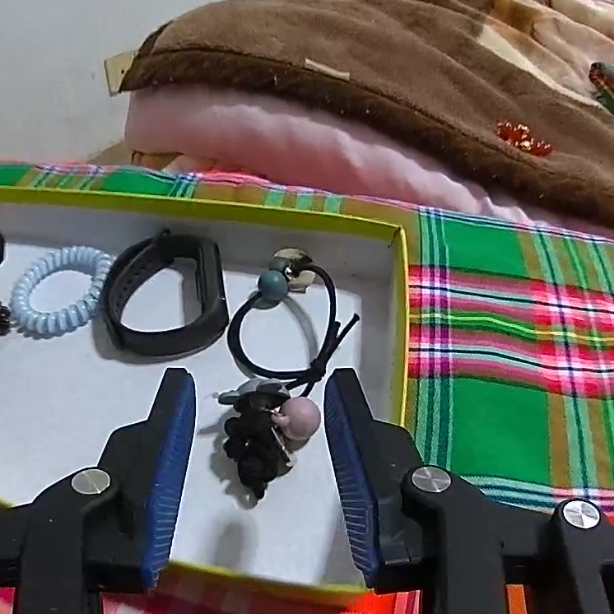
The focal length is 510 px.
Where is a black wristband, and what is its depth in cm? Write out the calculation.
Position in the image: (142, 260)
Edges: (100, 303), (223, 286)
Size in pixels = sqrt((223 - 100)**2 + (303 - 286)**2) = 124 px
Actual size ~ 5.4 cm
Distance = focal length * actual size / size in pixels = 510 * 5.4 / 124 = 22.2 cm
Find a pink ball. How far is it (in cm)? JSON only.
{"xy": [298, 416], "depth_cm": 16.5}
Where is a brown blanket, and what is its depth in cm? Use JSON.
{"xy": [430, 60], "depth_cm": 43.5}
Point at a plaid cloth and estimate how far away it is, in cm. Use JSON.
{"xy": [558, 365], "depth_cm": 18.9}
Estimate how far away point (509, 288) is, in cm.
22.2
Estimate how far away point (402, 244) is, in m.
0.202
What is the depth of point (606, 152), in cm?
38.8
